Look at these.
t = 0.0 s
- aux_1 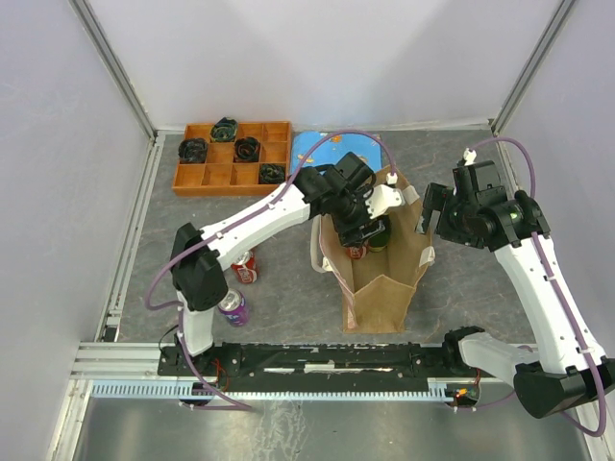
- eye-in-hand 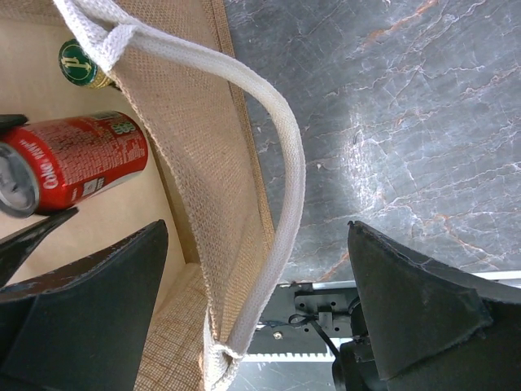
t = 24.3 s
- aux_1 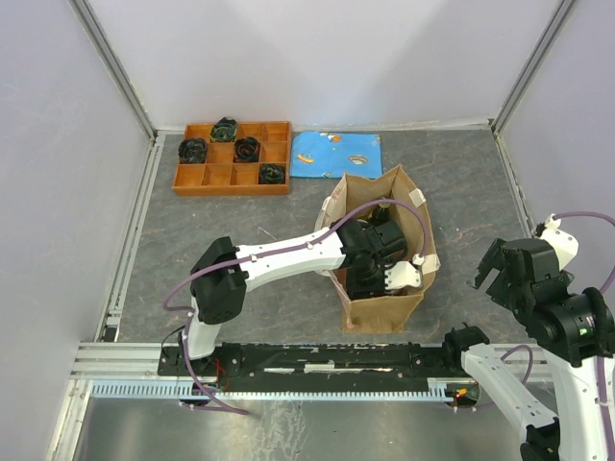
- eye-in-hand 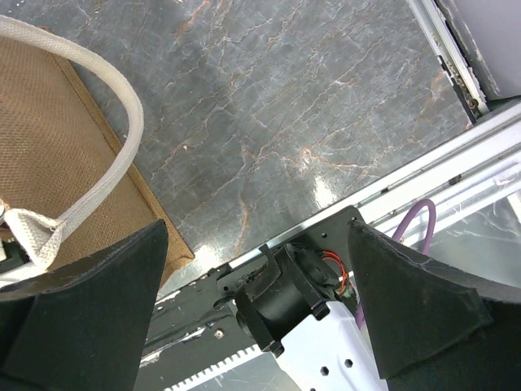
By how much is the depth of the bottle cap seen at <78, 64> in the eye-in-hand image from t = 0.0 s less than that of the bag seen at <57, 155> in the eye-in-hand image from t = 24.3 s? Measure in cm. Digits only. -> 7.1
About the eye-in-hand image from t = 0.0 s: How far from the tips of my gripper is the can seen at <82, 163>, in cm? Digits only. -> 14.7
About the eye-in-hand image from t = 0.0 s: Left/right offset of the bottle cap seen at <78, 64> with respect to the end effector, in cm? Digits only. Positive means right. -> -9.9
